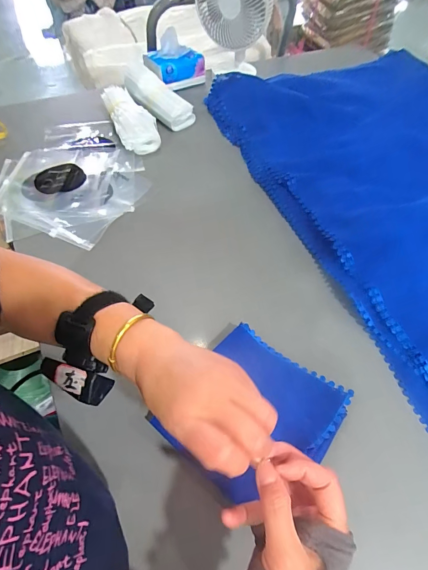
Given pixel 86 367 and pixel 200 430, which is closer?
pixel 200 430

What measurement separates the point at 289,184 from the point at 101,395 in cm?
50.6

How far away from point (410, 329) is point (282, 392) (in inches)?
8.29

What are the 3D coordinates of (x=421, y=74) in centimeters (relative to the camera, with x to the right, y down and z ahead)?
(60.8, -60.9, 94.7)

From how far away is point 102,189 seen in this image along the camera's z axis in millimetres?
665

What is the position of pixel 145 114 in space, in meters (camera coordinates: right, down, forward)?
(-0.140, -0.349, 0.710)

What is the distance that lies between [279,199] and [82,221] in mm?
372

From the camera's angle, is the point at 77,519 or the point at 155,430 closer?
the point at 77,519

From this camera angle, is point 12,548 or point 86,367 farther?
point 86,367

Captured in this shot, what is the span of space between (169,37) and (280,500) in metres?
1.06

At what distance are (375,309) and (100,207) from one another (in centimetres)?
52.0

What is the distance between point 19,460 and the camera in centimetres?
23.2

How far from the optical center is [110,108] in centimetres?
78.1

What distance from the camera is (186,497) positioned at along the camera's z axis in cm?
36.4

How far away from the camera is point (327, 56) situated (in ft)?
3.36

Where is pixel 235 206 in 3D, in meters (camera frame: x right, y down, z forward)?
(0.046, -0.155, 0.669)

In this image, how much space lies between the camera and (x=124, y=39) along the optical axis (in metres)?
1.25

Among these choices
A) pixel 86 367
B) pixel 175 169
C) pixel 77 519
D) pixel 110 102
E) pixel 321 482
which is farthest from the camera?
pixel 110 102

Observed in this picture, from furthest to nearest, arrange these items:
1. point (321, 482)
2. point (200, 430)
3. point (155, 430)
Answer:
point (155, 430), point (321, 482), point (200, 430)

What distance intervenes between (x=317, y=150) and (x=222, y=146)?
0.700 feet

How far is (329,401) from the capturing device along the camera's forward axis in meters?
0.40

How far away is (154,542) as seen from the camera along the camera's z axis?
0.34 metres

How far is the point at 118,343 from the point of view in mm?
298
